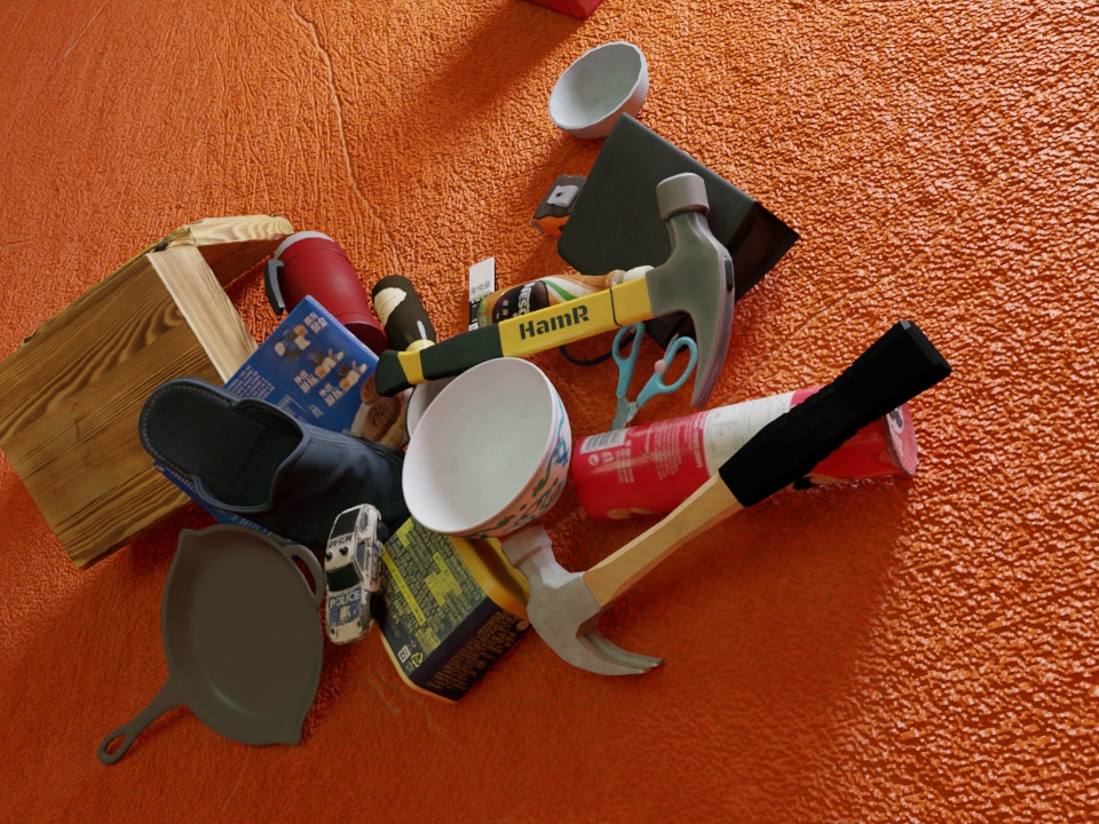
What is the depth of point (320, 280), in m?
1.04
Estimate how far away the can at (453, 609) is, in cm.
83.2
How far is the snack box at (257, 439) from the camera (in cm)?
96.1
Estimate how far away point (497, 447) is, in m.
0.76
